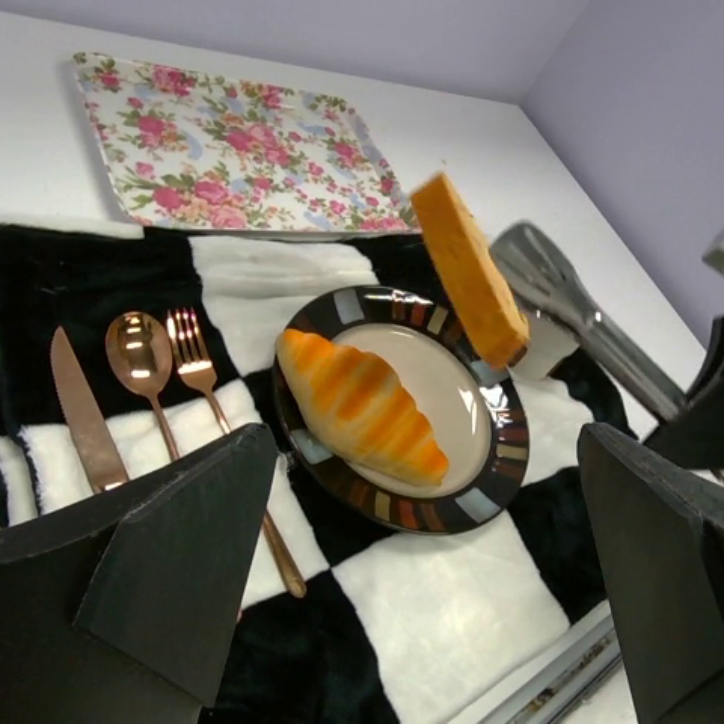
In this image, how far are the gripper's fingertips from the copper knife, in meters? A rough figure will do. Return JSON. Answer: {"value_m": 0.27}
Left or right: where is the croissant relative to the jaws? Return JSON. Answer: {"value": "left"}
